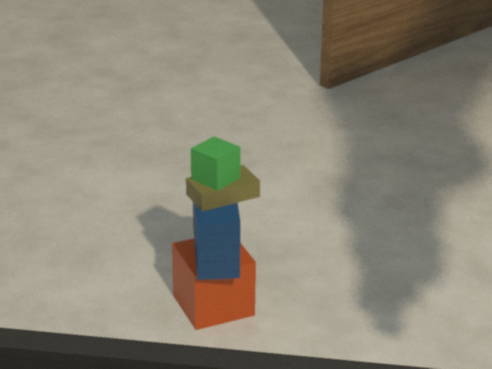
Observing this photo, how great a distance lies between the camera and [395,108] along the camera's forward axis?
1.227m

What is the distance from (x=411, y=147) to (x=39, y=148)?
0.364m

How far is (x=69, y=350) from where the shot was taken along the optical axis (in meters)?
0.507

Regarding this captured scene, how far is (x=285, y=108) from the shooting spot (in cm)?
122.4

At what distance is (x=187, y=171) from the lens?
3.619 ft

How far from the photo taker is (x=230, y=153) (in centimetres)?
84.4

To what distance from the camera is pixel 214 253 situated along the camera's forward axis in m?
0.848

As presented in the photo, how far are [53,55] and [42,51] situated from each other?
0.019 m

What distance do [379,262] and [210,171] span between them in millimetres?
200

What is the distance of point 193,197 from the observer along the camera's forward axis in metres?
0.857

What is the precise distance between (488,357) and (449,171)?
28.3 cm

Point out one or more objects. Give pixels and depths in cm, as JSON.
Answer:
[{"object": "block", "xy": [217, 242], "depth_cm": 84.4}]

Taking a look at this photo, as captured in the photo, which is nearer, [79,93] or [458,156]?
[458,156]

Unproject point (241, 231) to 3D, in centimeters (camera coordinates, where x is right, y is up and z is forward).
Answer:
(-0.4, -4.0, 101.2)

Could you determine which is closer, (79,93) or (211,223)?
(211,223)

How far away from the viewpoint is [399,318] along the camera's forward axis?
90.3 centimetres

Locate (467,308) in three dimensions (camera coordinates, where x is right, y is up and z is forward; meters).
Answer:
(0.173, -0.097, 0.915)

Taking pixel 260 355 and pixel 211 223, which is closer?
pixel 260 355
